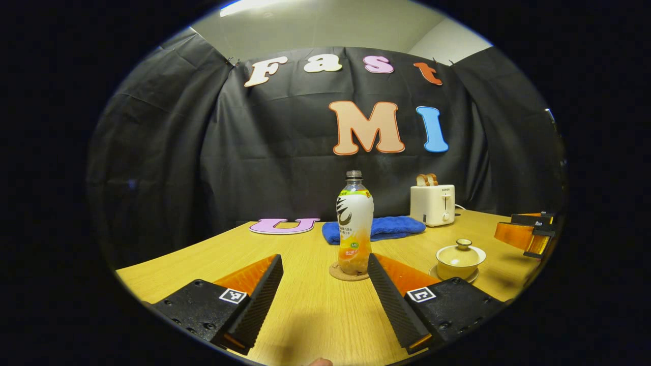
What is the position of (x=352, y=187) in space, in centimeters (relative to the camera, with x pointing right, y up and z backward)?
(4.5, -0.4, -25.8)

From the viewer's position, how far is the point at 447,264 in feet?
0.537

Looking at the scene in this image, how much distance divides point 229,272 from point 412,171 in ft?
2.807

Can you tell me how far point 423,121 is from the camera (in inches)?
29.05

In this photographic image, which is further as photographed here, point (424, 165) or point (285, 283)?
point (424, 165)

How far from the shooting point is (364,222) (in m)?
0.249

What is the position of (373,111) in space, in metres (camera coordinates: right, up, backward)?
(0.261, 0.453, -0.767)

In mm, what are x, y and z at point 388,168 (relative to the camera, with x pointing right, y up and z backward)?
(310, 94, -746)

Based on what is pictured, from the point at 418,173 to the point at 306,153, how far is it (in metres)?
0.585

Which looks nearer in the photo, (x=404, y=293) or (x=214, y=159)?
(x=404, y=293)

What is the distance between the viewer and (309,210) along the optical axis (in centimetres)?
79.3

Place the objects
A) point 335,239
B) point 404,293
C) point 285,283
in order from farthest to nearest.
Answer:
point 335,239 > point 285,283 > point 404,293

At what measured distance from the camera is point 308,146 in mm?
787

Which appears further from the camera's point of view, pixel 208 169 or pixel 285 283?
pixel 208 169

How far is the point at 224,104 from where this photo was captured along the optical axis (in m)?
0.738

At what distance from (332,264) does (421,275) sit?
0.260 meters

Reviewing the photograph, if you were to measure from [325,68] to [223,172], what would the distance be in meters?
0.947

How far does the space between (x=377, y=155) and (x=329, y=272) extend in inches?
25.51

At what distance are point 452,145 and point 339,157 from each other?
0.702 metres

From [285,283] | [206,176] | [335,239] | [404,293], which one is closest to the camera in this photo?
[404,293]

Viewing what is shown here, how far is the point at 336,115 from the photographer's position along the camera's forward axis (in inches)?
30.35

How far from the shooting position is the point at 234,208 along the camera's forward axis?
0.739m

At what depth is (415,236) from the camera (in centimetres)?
43.0
